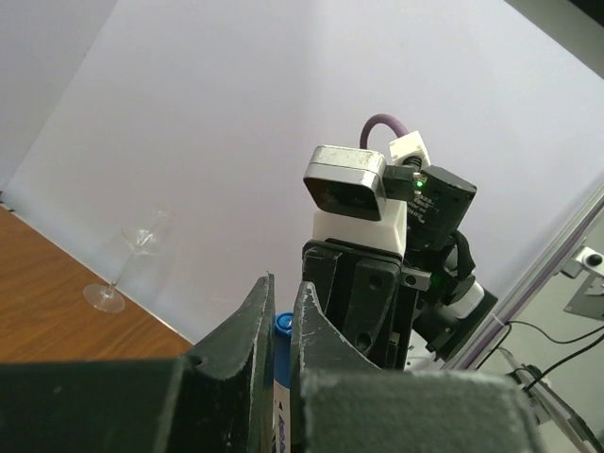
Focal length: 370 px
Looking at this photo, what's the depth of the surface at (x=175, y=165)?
790 mm
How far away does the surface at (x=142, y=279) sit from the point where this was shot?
827 mm
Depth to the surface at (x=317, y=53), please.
741 mm
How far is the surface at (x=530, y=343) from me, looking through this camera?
1306 mm
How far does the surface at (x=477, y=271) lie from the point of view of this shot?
777 mm
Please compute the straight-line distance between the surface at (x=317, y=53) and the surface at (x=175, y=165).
379 mm
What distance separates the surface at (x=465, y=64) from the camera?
724 mm
